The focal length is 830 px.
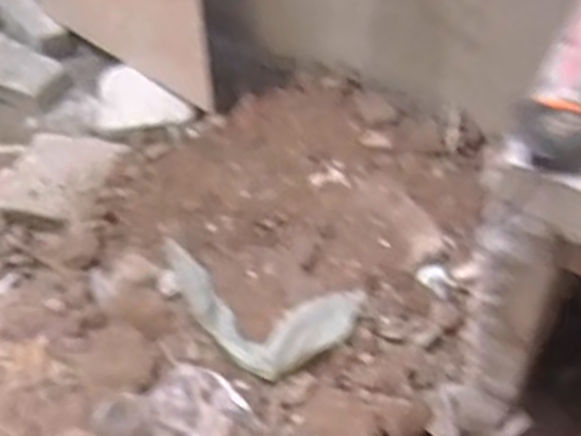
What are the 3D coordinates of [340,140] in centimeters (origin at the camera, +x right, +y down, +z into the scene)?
(10.6, -15.8, 170.1)

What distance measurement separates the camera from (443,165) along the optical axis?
5.361 feet

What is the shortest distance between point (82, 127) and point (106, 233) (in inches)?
13.93

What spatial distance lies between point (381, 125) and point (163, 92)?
505 millimetres

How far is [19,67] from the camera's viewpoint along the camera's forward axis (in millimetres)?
2008

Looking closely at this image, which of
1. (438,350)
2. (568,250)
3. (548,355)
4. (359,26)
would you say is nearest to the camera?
(568,250)

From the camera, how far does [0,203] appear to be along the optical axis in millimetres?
1807

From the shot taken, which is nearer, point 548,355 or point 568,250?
point 568,250

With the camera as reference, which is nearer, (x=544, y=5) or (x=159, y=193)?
(x=544, y=5)

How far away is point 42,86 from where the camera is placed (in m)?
1.996

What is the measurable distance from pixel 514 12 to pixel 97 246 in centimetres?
90.2

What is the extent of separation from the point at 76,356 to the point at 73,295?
18.0 centimetres

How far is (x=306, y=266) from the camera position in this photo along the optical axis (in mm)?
1555

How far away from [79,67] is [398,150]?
81.0 centimetres

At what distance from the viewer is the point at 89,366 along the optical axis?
1436mm

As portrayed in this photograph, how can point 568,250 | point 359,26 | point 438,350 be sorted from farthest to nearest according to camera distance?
point 359,26
point 438,350
point 568,250

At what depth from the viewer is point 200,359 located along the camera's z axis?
58.14 inches

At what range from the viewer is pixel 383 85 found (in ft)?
5.801

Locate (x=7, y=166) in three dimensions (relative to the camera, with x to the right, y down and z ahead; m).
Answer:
(-0.629, -0.118, 1.994)

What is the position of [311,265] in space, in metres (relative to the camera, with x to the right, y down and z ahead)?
(0.044, 0.086, 1.555)

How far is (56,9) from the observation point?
6.701 feet

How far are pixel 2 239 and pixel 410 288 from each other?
0.892 m

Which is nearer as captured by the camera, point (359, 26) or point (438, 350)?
point (438, 350)
